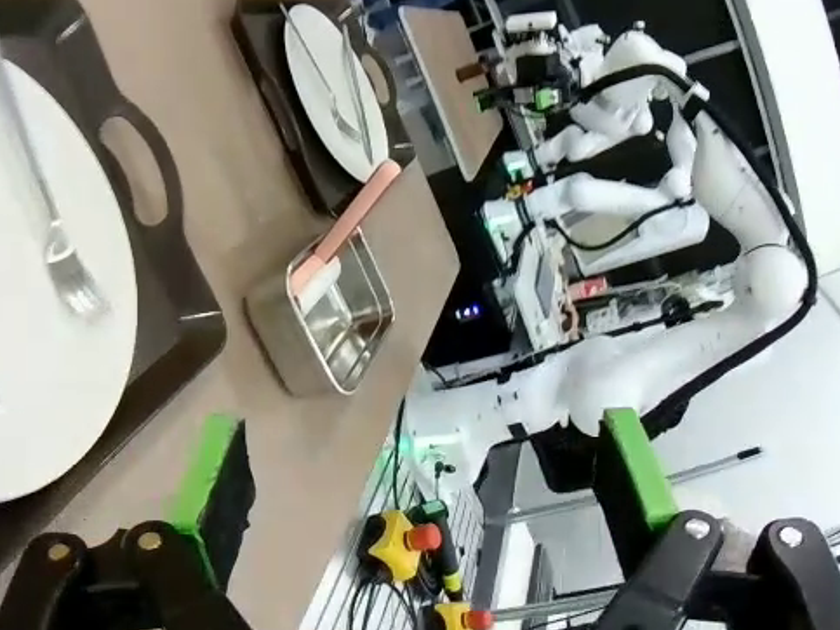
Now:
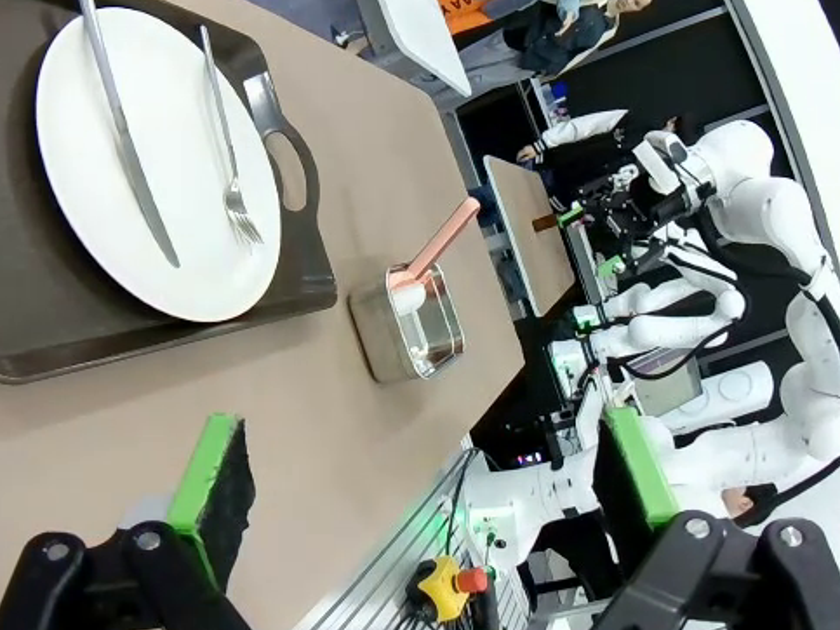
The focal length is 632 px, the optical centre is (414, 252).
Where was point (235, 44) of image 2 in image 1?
[40, 5]
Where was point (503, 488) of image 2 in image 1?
[448, 410]
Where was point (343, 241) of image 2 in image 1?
[228, 221]
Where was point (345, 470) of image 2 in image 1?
[269, 529]
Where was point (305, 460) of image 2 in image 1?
hidden
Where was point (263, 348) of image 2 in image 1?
[140, 436]
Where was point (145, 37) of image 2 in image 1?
out of view
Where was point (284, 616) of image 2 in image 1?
out of view
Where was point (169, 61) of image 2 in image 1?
out of view
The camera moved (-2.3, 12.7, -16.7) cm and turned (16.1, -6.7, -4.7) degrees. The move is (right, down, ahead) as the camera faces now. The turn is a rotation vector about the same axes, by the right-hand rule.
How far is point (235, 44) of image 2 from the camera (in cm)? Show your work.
Same point in image 1: (40, 5)
Lens distortion: too large to triangulate
Depth: about 58.4 cm
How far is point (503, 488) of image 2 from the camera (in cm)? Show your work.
Same point in image 1: (448, 410)
Lens distortion: too large to triangulate
Depth: about 108.9 cm
